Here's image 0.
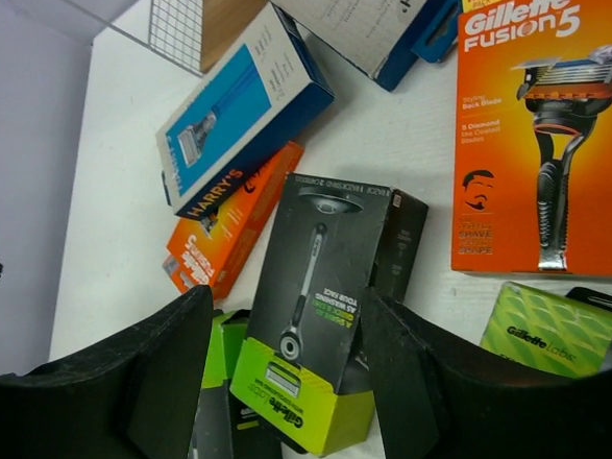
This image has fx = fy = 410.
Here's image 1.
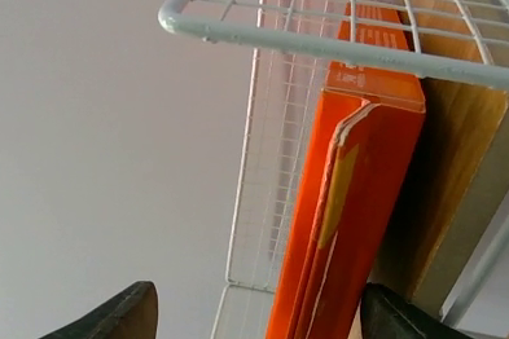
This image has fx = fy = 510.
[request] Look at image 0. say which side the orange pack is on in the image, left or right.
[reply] right
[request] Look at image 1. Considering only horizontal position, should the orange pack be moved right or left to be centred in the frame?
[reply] left
